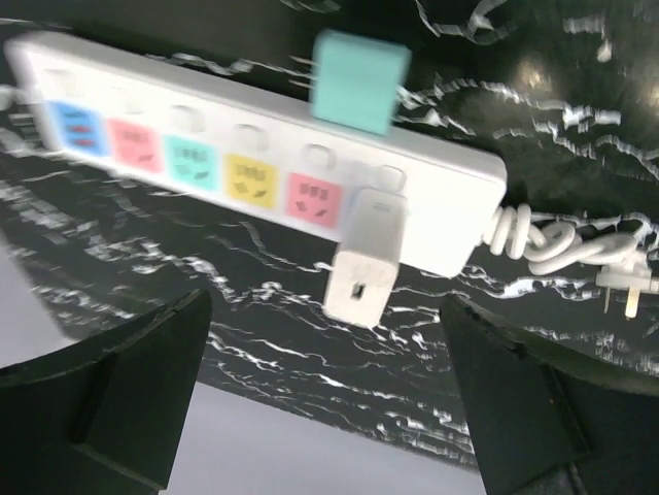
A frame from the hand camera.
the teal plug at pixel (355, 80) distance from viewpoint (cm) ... 20.0
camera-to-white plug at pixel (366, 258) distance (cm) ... 19.3
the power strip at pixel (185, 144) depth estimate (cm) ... 25.1
